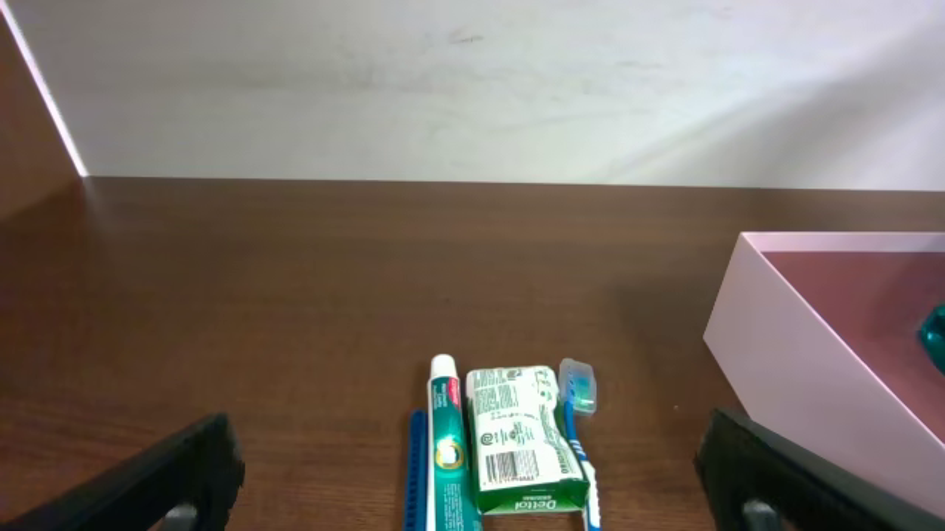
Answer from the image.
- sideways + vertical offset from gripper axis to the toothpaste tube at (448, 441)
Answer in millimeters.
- Move the gripper 13 mm to the left and 132 mm down.
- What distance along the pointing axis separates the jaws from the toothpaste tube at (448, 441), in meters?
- About 0.125 m, forward only.
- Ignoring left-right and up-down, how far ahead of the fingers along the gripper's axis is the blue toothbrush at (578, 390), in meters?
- 0.172 m from the fingertips.
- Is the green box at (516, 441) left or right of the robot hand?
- Right, as far as I can tell.
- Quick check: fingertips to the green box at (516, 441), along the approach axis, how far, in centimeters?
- 11.4 cm or so.
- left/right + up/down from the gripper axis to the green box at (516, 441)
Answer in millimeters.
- The in-plane displacement from the gripper axis to the green box at (516, 441) amounts to 23 mm to the right and 120 mm down.
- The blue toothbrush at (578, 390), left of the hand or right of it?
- I'm going with right.
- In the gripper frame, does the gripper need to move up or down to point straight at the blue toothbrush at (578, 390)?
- Shift down.
